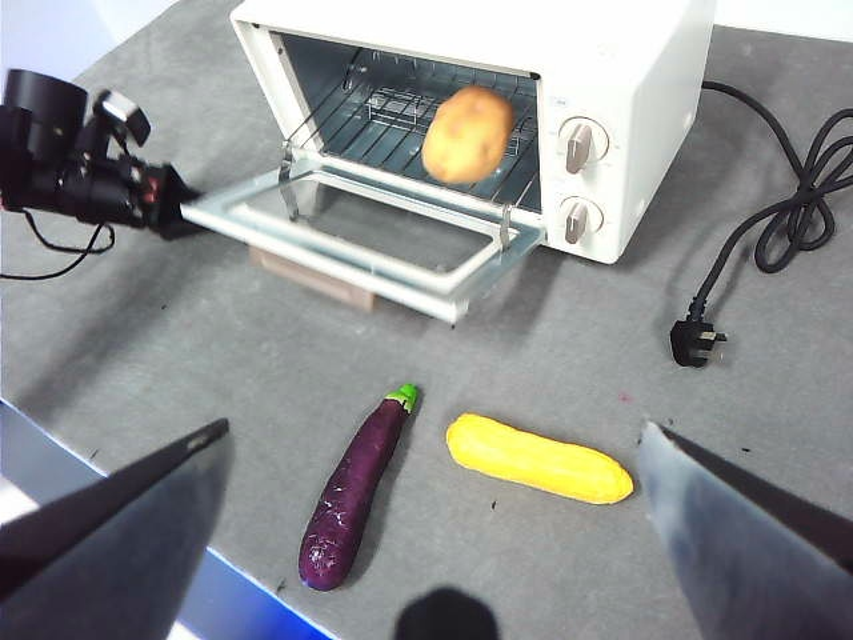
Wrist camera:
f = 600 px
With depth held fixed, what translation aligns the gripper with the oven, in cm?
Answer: 12.1 to the right, 7.5 up
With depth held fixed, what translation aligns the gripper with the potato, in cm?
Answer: 2.8 to the right, 3.7 up
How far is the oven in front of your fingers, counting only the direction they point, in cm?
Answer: 29.1
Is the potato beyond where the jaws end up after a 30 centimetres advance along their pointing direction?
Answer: Yep
